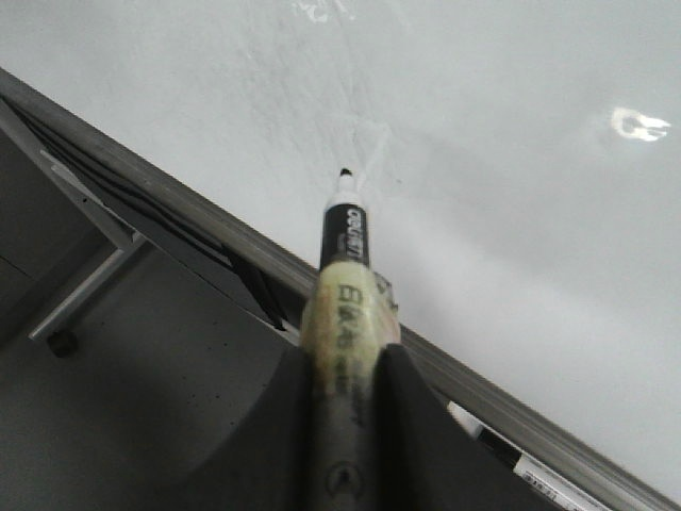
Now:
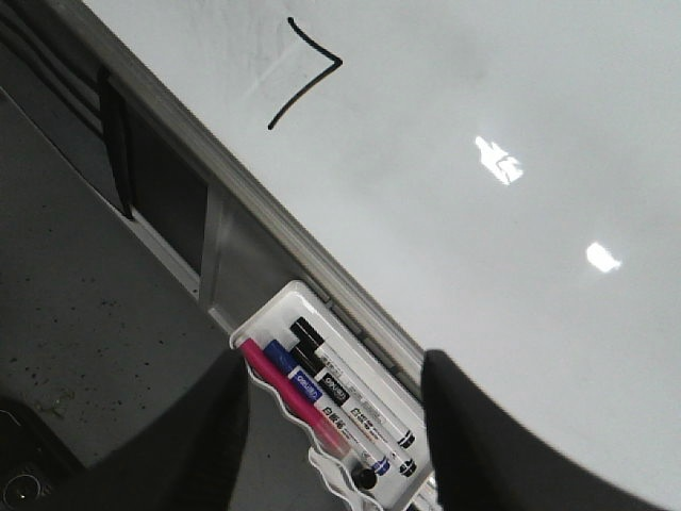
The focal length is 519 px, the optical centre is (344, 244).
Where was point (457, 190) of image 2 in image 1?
[647, 272]
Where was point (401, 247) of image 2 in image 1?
[588, 361]
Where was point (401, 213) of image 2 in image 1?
[573, 317]
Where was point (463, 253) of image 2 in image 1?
out of view
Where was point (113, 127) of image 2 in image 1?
[239, 258]
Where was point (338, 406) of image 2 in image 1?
out of view
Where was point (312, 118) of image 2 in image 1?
[420, 226]
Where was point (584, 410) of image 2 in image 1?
out of view
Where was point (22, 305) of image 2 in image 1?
[219, 421]
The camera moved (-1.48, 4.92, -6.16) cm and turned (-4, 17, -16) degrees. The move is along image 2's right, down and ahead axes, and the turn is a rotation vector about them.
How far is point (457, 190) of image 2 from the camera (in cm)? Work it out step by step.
In image 1: (647, 272)
Lens distortion: small
With the camera's turn undone = (647, 272) rotated by (4, -17, 16) degrees = (455, 288)
Disparity in y = 288 − 190 = 98 px
Pixels from centre = 288 − 244 = 44 px
Depth = (focal length × move down − pixels from centre × move ahead) / disparity = (519 × 4.92 − 44 × (-6.16)) / 98 = (2553.48 − (-271.04)) / 98 = 2824.52 / 98 = 28.8 cm
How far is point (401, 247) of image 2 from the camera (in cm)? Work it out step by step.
In image 1: (588, 361)
Lens distortion: small
With the camera's turn undone = (588, 361) rotated by (4, -17, 16) degrees = (386, 353)
Disparity in y = 353 − 247 = 106 px
Pixels from centre = 353 − 244 = 109 px
Depth = (focal length × move down − pixels from centre × move ahead) / disparity = (519 × 4.92 − 109 × (-6.16)) / 106 = (2553.48 − (-671.44)) / 106 = 3224.92 / 106 = 30.4 cm
